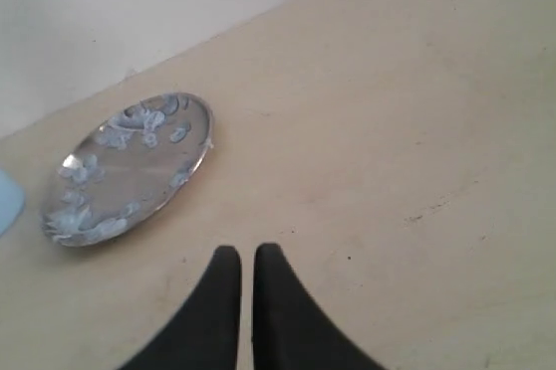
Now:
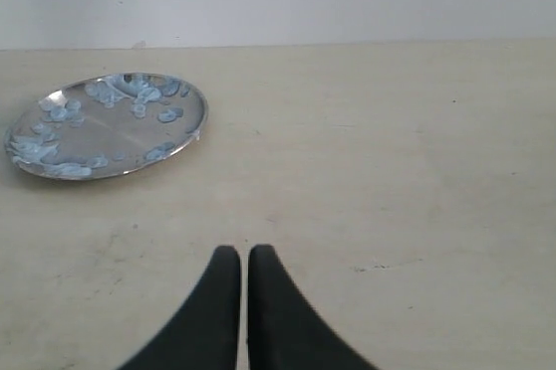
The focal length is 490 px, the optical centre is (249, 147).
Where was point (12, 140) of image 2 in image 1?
[47, 221]
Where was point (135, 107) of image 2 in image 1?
[145, 139]
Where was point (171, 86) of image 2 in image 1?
[171, 102]
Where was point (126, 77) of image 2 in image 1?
[126, 112]
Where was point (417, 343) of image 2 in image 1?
[501, 276]
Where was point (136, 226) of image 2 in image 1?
[185, 259]
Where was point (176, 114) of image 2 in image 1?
[185, 129]
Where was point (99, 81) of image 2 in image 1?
[103, 127]
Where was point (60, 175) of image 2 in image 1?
[100, 237]
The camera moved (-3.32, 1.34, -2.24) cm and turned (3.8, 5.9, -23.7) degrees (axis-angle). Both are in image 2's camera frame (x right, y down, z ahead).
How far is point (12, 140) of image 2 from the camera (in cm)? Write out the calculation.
Match in image 1: (47, 221)
Lens distortion: small
Without the rotation = (47, 221) rotated by (-3.8, -5.9, 23.7) degrees = (-36, 155)
Disparity in x = -36 - 12 = -48 px
Pixels from centre = -36 - 249 = -285 px
Depth = (focal length * move right - pixels from centre * move ahead) / disparity = (490 * (-3.32) - (-285) * (-2.24)) / (-48) = (-1626.8 - 638.4) / (-48) = -2265.2 / (-48) = 47.2 cm
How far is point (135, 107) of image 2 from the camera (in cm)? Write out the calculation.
Match in image 1: (145, 139)
Lens distortion: small
Without the rotation = (145, 139) rotated by (-3.8, -5.9, 23.7) degrees = (98, 118)
Disparity in x = 98 - 135 = -37 px
Pixels from centre = 98 - 249 = -151 px
Depth = (focal length * move right - pixels from centre * move ahead) / disparity = (490 * (-3.32) - (-151) * (-2.24)) / (-37) = (-1626.8 - 338.24) / (-37) = -1965.04 / (-37) = 53.1 cm
